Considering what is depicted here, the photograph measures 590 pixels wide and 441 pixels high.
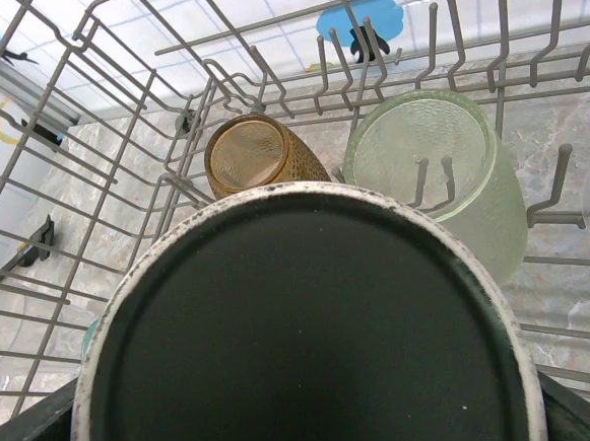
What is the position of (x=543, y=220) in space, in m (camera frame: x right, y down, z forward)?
(0.161, 0.000, 0.252)

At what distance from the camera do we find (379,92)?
37.7 cm

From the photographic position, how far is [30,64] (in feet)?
1.983

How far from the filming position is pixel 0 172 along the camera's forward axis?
645mm

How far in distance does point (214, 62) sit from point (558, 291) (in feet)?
1.329

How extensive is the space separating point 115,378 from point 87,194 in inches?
21.70

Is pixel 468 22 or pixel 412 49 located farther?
pixel 412 49

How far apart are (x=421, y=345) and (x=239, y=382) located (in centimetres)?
3.5

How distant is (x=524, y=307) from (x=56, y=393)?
0.844 feet

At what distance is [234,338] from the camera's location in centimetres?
7.6

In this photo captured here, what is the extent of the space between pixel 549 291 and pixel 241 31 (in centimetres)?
37.8

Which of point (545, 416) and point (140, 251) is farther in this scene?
point (140, 251)

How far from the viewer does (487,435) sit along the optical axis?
0.069 meters

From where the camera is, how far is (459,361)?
0.240 feet

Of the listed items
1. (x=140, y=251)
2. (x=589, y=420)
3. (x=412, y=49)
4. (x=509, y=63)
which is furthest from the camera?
(x=140, y=251)

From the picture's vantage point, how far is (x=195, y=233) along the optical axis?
80 millimetres

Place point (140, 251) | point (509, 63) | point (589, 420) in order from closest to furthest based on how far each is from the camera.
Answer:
point (589, 420) < point (509, 63) < point (140, 251)

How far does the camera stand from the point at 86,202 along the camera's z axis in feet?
1.807

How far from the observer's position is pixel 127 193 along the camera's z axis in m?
0.511

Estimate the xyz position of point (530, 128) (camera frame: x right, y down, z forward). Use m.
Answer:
(0.176, -0.069, 0.293)

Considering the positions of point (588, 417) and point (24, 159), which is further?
point (24, 159)

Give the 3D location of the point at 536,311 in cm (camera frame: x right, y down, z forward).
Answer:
(15.0, 5.7, 24.2)

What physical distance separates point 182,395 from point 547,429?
69 mm
